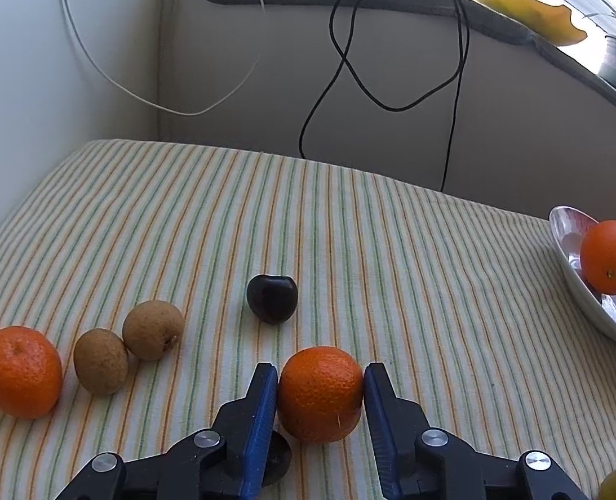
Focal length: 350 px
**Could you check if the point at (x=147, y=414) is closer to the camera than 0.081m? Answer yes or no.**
No.

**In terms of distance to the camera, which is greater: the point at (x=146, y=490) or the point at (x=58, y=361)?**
The point at (x=58, y=361) is further away.

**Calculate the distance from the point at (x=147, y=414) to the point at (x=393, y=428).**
They're about 0.098m apart.

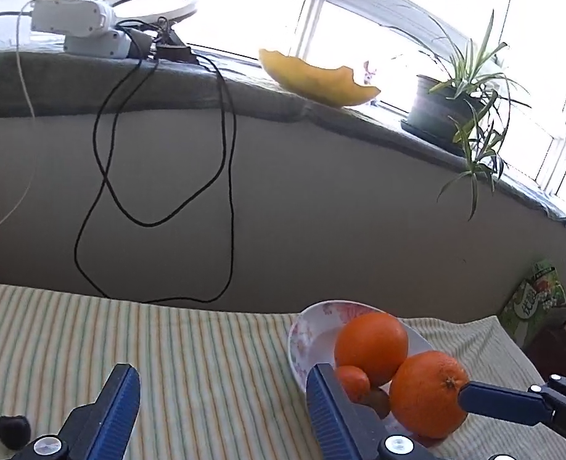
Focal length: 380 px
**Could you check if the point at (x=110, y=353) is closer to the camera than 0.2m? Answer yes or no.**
No.

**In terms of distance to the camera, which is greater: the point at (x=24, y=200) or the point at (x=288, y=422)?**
The point at (x=24, y=200) is further away.

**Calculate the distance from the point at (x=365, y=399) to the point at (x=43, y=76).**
They're about 0.476m apart.

